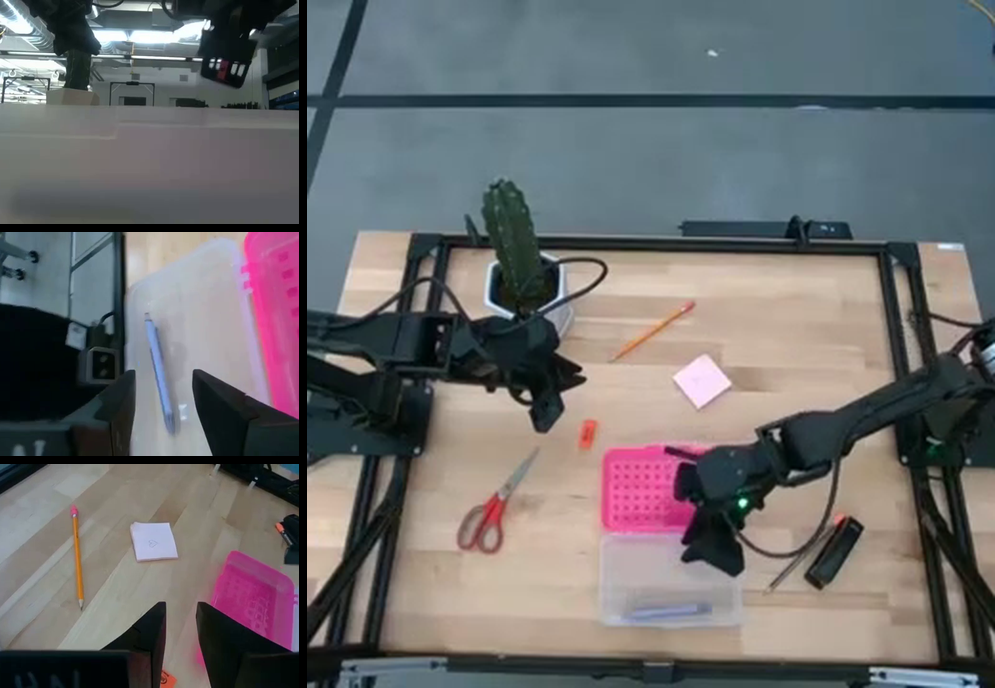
In this picture, how far from the camera is the orange pencil @ (77, 557)? Tell me briefly. Roughly 0.328 meters from the viewpoint.
distance camera pixel (177, 603)
Tell me briefly. About 0.326 meters from the camera.
Where along the depth axis is pixel (227, 574), counting from the camera? Tell me briefly. About 0.369 meters.
Quick one: pixel (103, 576) nearer the lens than pixel (42, 486)? Yes.
Depth of pixel (144, 635) from the viewer? Tell me briefly. 0.068 meters.
